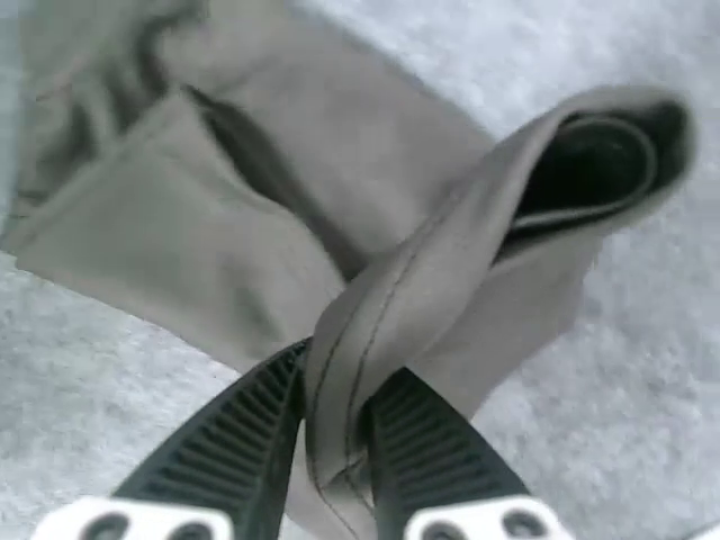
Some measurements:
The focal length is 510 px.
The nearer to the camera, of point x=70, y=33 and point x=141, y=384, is point x=70, y=33.
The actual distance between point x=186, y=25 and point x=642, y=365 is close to 9.0 inches.
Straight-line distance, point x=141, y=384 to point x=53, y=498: 3.2 inches.
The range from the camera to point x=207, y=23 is 6.6 inches.
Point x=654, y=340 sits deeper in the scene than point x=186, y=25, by 2.1 inches.
